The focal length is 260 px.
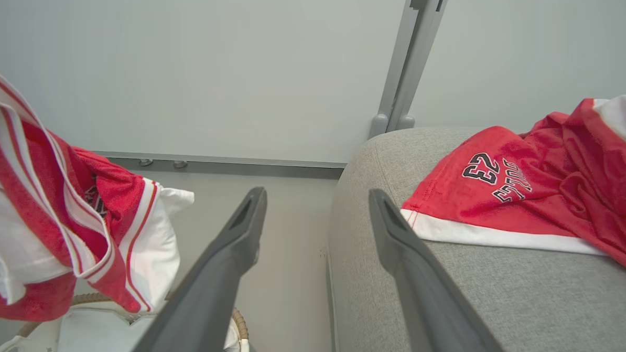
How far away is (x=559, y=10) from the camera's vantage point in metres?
0.531

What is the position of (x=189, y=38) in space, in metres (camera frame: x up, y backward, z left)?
(0.292, -0.563, 0.262)

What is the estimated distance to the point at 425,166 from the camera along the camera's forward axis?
1.028 feet

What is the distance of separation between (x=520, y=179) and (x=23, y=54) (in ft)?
3.134

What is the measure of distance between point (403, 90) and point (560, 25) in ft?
1.123

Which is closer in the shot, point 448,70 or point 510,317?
point 510,317

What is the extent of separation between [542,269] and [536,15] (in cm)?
60.1

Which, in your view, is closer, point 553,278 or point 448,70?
point 553,278

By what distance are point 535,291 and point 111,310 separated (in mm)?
510

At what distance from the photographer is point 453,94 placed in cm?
63.0

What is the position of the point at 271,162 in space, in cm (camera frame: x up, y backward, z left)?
(3.8, -74.1, 11.7)

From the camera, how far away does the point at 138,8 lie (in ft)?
1.730

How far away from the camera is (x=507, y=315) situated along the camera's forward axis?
172 millimetres

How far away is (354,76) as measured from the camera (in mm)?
612

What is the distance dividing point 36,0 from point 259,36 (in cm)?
45.5

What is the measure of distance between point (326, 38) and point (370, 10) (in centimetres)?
10.1

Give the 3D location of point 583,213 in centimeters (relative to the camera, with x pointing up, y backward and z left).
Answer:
(-3.3, -22.3, -24.1)

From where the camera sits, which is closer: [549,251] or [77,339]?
[549,251]

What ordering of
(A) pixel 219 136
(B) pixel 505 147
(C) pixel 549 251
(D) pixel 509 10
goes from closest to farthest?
(C) pixel 549 251, (B) pixel 505 147, (D) pixel 509 10, (A) pixel 219 136

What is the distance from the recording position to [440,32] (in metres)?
0.562

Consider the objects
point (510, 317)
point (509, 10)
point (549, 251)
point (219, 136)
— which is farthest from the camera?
point (219, 136)

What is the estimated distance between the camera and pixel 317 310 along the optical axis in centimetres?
46.6

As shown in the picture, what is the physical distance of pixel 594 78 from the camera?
0.601 metres
